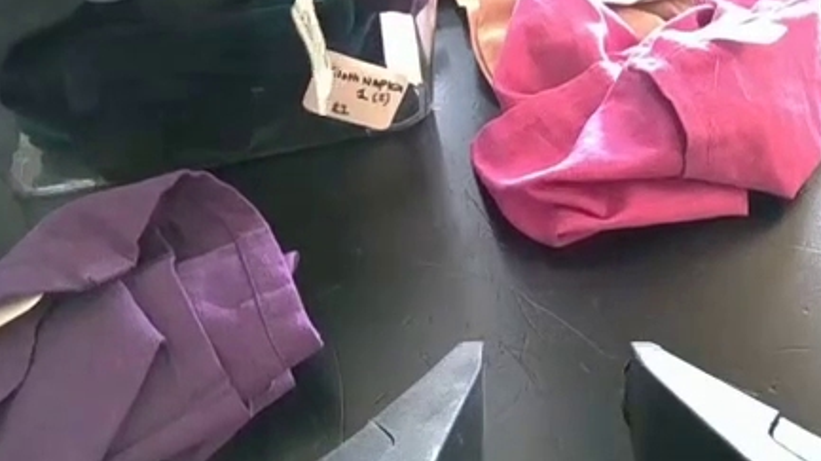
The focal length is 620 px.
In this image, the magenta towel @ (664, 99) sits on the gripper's right.
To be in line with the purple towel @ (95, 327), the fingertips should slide 148 millimetres to the left.
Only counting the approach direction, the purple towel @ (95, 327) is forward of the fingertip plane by 87 millimetres.
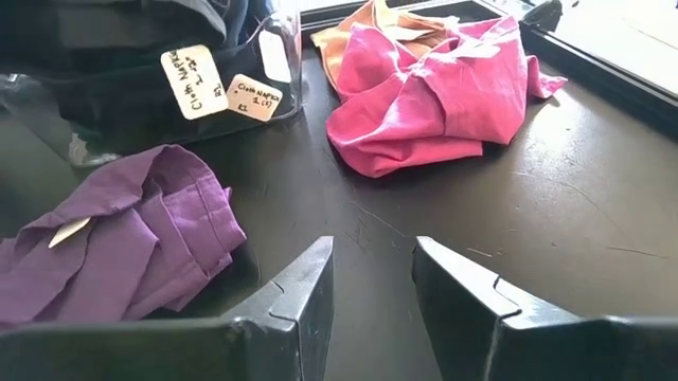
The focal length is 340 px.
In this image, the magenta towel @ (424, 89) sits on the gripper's right.
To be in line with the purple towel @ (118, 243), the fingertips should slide 146 millimetres to the left.
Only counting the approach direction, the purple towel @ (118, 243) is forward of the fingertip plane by 82 millimetres.
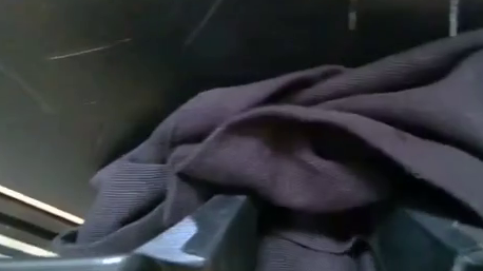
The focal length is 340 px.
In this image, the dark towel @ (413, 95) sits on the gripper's right.
